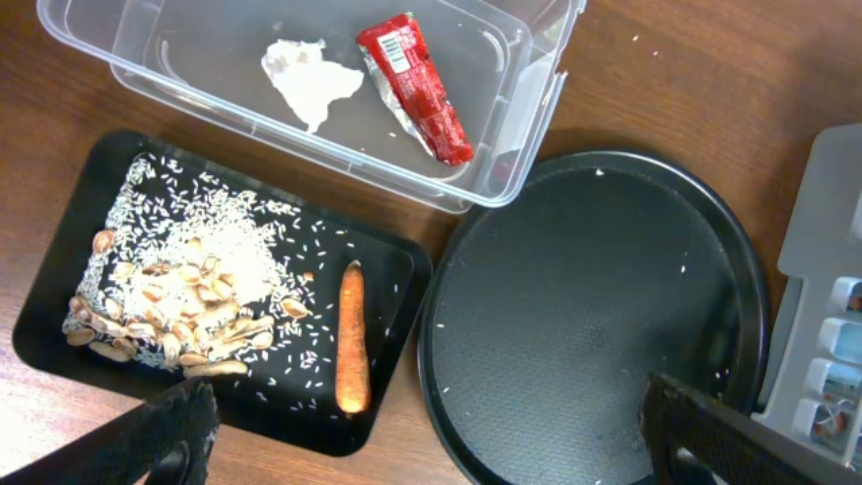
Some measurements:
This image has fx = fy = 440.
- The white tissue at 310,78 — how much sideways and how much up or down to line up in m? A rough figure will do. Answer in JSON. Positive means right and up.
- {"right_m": -0.09, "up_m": 0.04}
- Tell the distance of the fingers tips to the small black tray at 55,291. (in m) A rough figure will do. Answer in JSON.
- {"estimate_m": 0.38}
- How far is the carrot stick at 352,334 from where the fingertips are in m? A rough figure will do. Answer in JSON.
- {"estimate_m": 0.29}
